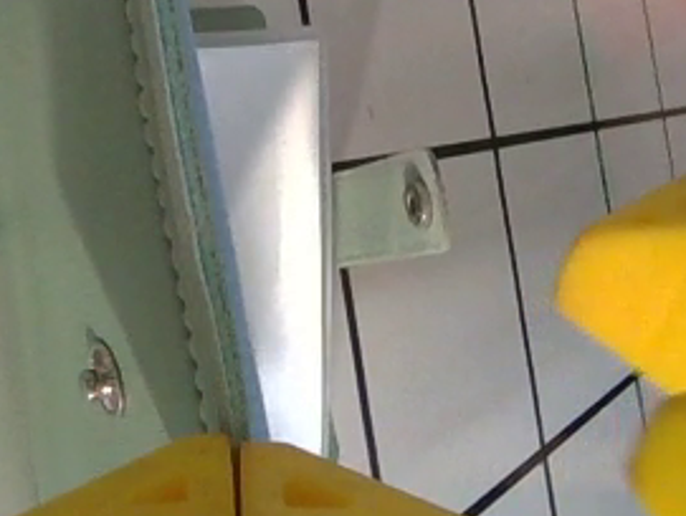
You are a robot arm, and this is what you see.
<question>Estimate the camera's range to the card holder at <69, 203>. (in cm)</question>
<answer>11.7 centimeters</answer>
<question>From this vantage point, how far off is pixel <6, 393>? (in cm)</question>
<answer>16.1 centimeters</answer>
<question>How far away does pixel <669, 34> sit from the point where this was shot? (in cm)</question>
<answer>52.6 centimeters</answer>
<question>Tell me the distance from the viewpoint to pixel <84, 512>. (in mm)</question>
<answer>77 millimeters</answer>
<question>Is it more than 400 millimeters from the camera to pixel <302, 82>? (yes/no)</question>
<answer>No</answer>
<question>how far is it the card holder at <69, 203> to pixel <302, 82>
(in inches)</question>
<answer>3.0 inches</answer>
